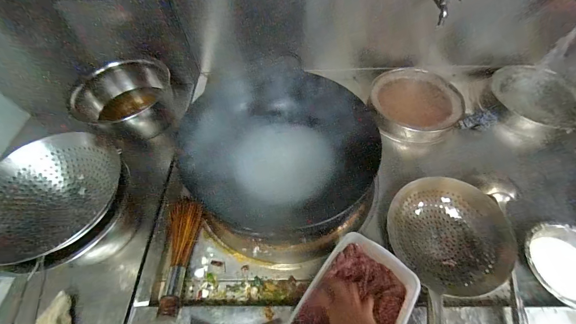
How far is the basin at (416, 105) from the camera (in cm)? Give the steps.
Opposite edges: (367, 105), (464, 105)
Physical size ≈ 33.6 cm
Size in pixels = 464 - 367 = 97 px
Focal length ≈ 260 px
Distance from the camera = focal length * physical size / size in pixels = 260 * 33.6 / 97 = 90.1 cm
